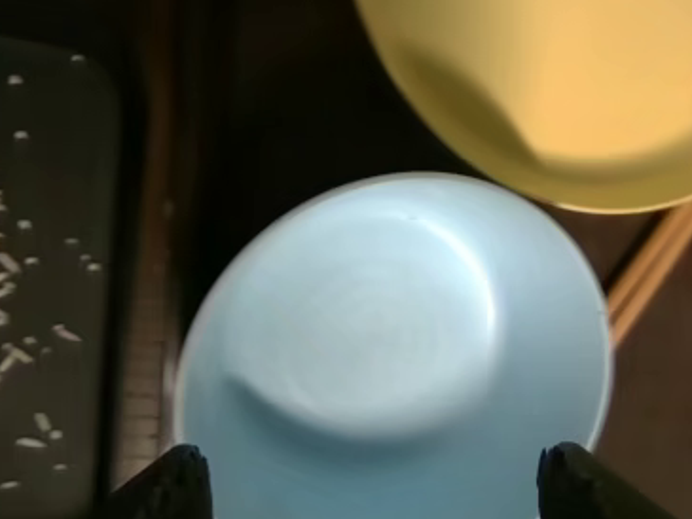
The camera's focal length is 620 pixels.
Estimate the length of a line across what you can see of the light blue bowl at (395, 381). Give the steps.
Physical size ~ 11.8 cm
Edge pixels: (177, 385), (613, 385)
Apparent size = 613 - 177 = 436 px
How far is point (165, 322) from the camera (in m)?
0.19
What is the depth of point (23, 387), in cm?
18.0
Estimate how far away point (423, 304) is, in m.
0.20
